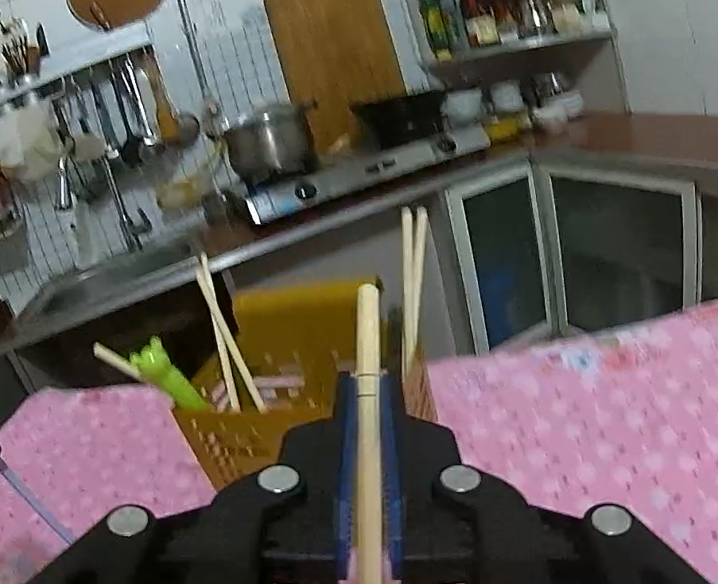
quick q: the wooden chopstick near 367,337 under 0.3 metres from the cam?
yes
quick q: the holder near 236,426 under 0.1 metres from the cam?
no
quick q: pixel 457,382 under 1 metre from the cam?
yes
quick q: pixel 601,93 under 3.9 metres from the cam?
yes
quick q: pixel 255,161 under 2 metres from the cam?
yes
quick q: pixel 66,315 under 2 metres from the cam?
yes
